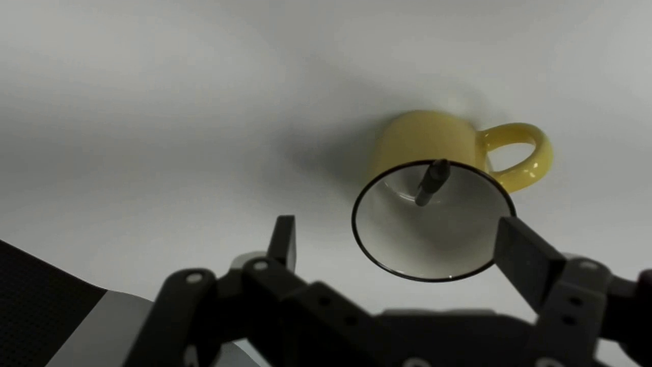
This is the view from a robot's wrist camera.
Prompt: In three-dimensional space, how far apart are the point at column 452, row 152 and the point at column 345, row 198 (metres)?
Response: 0.139m.

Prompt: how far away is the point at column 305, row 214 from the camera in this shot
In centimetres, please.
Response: 35.5cm.

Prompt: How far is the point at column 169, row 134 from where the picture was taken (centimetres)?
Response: 32.9cm.

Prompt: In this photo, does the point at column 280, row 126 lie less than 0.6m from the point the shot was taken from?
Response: Yes.

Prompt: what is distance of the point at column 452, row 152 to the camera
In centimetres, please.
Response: 21.2cm.

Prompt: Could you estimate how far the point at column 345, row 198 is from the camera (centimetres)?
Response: 33.6cm.

